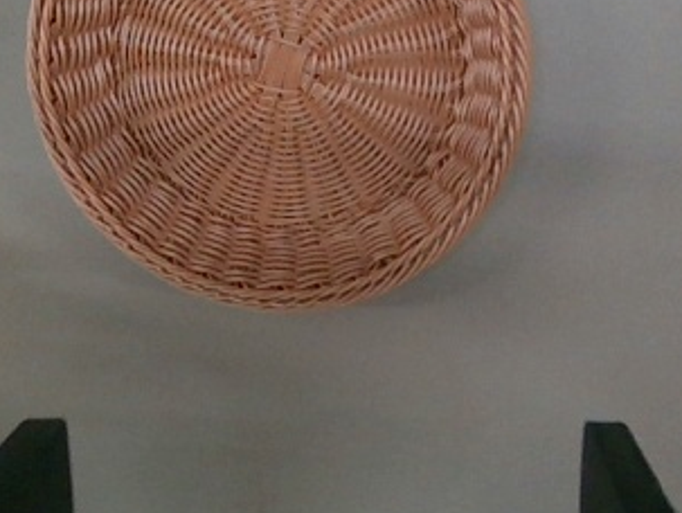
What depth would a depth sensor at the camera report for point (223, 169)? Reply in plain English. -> Maybe 56.8 cm.
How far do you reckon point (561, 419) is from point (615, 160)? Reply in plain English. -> I get 18.8 cm.
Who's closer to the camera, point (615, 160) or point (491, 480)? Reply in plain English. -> Point (615, 160) is closer.
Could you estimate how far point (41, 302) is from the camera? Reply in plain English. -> That's 61.9 cm.
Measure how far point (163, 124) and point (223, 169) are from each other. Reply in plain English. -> Roughly 4.8 cm.
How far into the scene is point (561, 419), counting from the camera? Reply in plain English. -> It's 61.7 cm away.
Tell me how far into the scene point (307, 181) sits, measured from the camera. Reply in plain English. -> I'd estimate 56.5 cm.
